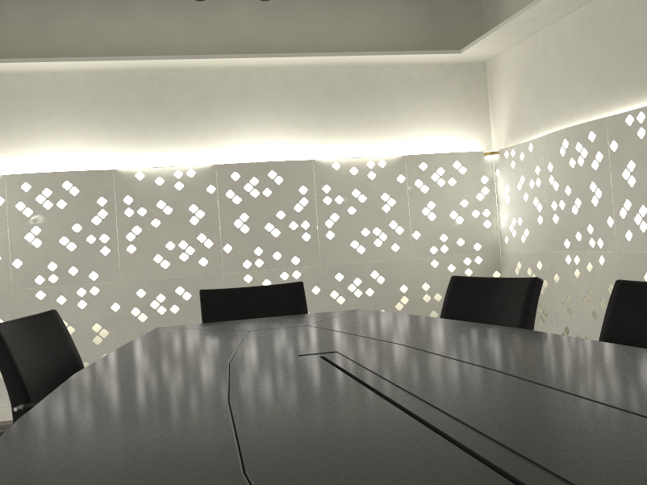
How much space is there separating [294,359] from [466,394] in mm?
528

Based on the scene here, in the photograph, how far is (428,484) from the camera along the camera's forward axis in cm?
75

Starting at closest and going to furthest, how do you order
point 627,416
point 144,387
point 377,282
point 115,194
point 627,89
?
point 627,416 → point 144,387 → point 627,89 → point 115,194 → point 377,282

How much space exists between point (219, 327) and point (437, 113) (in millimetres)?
2867

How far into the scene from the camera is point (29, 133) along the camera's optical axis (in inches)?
163

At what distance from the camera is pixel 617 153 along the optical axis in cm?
343

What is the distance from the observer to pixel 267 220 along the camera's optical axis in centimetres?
431

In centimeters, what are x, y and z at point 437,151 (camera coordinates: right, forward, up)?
(75, 472, 60)

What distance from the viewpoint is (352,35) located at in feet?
15.1

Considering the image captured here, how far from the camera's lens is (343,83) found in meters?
4.57

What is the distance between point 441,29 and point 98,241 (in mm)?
2590

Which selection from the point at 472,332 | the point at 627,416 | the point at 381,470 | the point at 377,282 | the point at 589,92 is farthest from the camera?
the point at 377,282

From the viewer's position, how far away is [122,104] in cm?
426

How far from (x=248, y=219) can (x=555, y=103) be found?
1877 mm

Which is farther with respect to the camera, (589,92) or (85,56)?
(85,56)

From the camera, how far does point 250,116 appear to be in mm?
4435

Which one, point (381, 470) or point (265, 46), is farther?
point (265, 46)

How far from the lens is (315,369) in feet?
4.75

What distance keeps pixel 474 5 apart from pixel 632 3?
62.0 inches

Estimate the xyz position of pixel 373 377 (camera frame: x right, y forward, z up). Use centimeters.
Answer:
(9, 133, -25)

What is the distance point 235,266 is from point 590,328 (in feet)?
6.53

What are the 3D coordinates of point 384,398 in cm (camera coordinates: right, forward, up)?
(10, 118, -26)

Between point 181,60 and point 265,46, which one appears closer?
point 181,60
